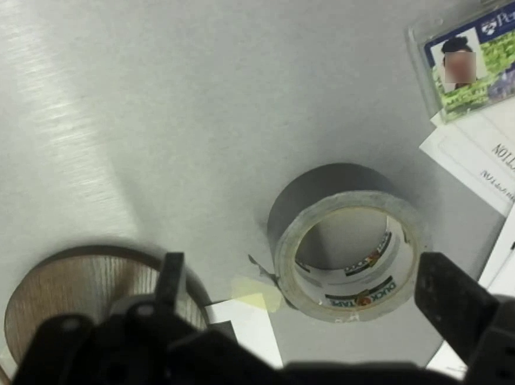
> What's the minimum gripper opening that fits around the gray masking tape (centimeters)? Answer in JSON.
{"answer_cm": 9.8}
